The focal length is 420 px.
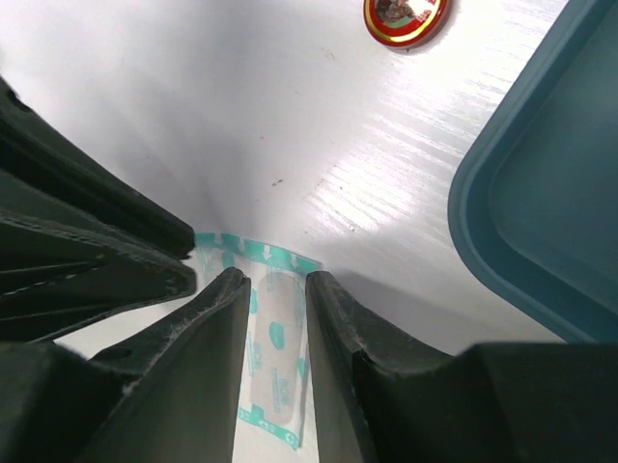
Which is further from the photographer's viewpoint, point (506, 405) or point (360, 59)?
point (360, 59)

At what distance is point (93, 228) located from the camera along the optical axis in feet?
0.405

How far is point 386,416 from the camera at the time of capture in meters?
0.053

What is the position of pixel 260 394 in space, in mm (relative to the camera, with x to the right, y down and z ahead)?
(-22, 75, 189)

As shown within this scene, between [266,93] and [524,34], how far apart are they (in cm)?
8.9

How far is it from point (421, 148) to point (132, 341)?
0.103 meters

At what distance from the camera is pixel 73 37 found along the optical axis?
22.1 centimetres

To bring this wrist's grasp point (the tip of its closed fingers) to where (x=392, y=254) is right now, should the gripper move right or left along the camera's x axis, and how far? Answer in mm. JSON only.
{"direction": "right", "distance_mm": 40}

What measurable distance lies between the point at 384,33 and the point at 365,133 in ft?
0.104

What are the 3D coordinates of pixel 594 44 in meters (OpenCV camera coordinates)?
(0.072, -0.048, 0.109)

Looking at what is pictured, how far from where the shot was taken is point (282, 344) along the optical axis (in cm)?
17.8

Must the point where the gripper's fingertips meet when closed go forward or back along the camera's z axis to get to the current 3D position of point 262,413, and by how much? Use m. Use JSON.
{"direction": "forward", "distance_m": 0.042}

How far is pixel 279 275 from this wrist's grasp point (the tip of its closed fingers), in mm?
24

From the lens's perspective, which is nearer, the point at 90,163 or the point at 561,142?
the point at 561,142

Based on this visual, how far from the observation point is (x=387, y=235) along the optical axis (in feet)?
0.482

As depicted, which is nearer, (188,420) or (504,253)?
(188,420)

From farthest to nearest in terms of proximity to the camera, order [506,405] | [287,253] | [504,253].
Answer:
1. [287,253]
2. [504,253]
3. [506,405]

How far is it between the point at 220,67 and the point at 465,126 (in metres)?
0.102

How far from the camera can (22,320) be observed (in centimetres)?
13.2

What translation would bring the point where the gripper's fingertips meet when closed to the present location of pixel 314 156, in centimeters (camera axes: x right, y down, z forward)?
(1.4, -4.6, 0.8)

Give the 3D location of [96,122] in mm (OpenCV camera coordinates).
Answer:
(-117, -61, 222)

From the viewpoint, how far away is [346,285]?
0.158 meters

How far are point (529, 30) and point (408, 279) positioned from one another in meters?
0.081

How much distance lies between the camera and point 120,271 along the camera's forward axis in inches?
5.32

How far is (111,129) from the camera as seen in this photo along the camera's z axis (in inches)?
8.50

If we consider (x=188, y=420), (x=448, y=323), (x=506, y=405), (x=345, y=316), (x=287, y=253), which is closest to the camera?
(x=506, y=405)

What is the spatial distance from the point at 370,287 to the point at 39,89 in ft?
0.780
